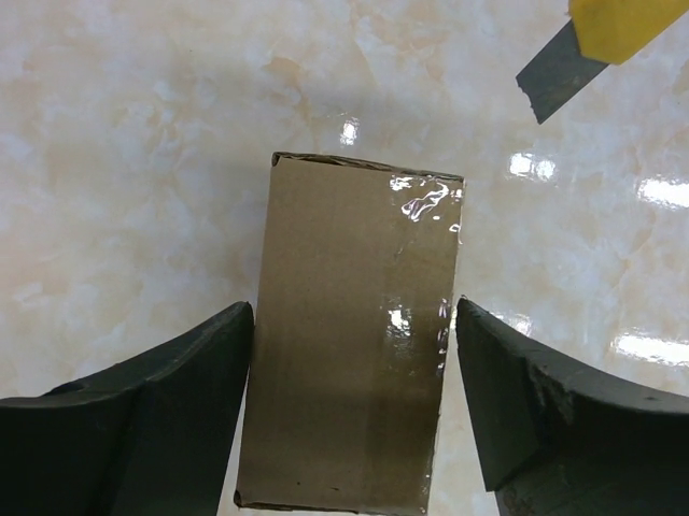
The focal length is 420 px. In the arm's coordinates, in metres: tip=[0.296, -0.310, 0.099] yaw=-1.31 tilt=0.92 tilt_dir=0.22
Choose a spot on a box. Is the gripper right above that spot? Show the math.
Box: pixel (355, 355)
Going straight down, the gripper lands at: (352, 312)
Gap right in the image: about 0.001 m
Gap up in the image: about -0.012 m
Image right, in the arm's axes = (cos(yaw), sin(yaw)) = (cos(-1.31), sin(-1.31)) = (0.258, -0.966)
Image up, in the arm's axes = (-sin(yaw), cos(yaw)) = (0.966, 0.258)
Move = gap right * image right + gap up * image up = 0.001 * (0.258, -0.966) + (-0.012) * (0.966, 0.258) = (-0.011, -0.004) m
Target = tip + move = (0.296, -0.310) + (-0.011, -0.004) = (0.285, -0.314) m
Distance to move = sqrt((-0.011)^2 + (-0.004)^2) = 0.012 m
Lined up (within 0.02 m)? 0.012 < 0.02, so yes
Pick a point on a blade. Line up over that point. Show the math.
Blade: pixel (554, 77)
Going straight down, the gripper lands at: (352, 312)
Gap right in the image: about 0.049 m
Gap up in the image: about 0.060 m
Image right, in the arm's axes = (cos(yaw), sin(yaw)) = (cos(-1.31), sin(-1.31)) = (0.258, -0.966)
Image up, in the arm's axes = (-sin(yaw), cos(yaw)) = (0.966, 0.258)
Move = gap right * image right + gap up * image up = 0.049 * (0.258, -0.966) + 0.060 * (0.966, 0.258) = (0.071, -0.032) m
Target = tip + move = (0.296, -0.310) + (0.071, -0.032) = (0.367, -0.342) m
Distance to move = sqrt(0.071^2 + (-0.032)^2) = 0.078 m
Lined up before the move (within 0.02 m)? 0.078 >= 0.02, so no
